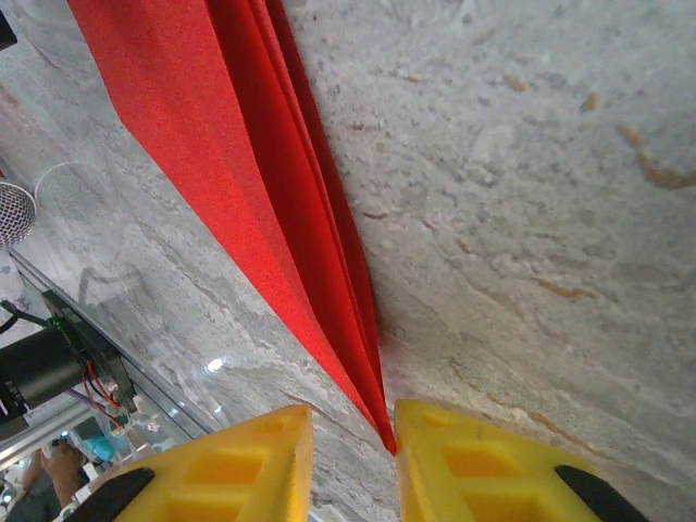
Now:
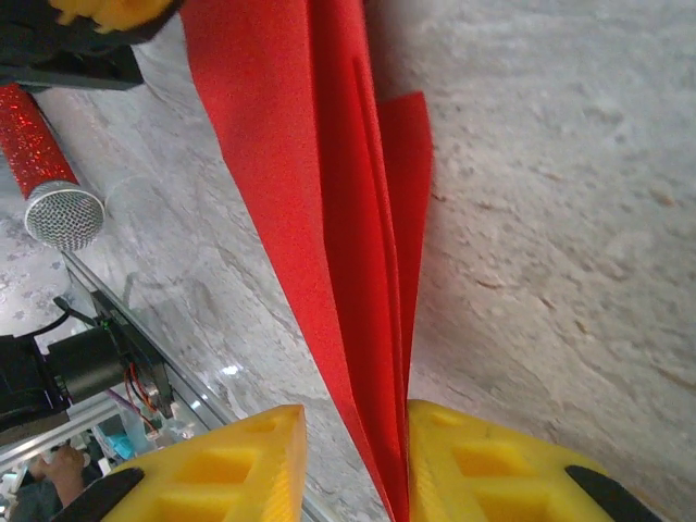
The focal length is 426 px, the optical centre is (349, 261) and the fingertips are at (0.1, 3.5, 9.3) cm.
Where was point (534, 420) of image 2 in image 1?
[438, 357]
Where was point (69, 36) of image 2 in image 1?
out of view
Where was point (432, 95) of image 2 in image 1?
[289, 5]
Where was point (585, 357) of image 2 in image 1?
[472, 279]
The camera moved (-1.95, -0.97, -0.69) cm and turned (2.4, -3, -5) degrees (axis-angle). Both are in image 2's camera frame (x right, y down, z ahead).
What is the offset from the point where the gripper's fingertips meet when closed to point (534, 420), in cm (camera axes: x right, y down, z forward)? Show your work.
Same point in image 1: (438, 357)
Lens distortion: small
Corrected for the turn = (438, 357) rotated by (-2.4, 3, 5) degrees = (453, 386)
Shift in x = 453 - 534 = -81 px
Pixels from centre = 453 - 349 = 104 px
Depth = (focal length * move right - pixels from centre * move ahead) / shift = (426 * (-1.95) - 104 * (-0.69)) / (-81) = (-830.7 - (-71.76)) / (-81) = -758.94 / (-81) = 9.4 cm
Right of the camera = (x - centre x) * depth / focal length = (534 - 349) * 9.4 / 426 = 4.1 cm
Down from the camera = (y - centre y) * depth / focal length = (420 - 261) * 9.4 / 426 = 3.5 cm
Offset = (right, down, depth) - fingertips = (4.1, 3.5, 9.4) - (0.1, 3.5, 9.3) = (4.0, 0.0, 0.1) cm
Would the fingertips close on that exact spot? maybe
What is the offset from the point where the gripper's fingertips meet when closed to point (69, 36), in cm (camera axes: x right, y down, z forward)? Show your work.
Same point in image 1: out of view, so can't triangulate
Depth by eye: about 10.2 cm
Right of the camera = (x - centre x) * depth / focal length = (69 - 349) * 10.2 / 426 = -6.7 cm
Down from the camera = (y - centre y) * depth / focal length = (36 - 261) * 10.2 / 426 = -5.4 cm
Offset = (right, down, depth) - fingertips = (-6.7, -5.4, 10.2) - (0.1, 3.5, 9.3) = (-6.8, -8.9, 0.9) cm
Would the fingertips close on that exact spot? no
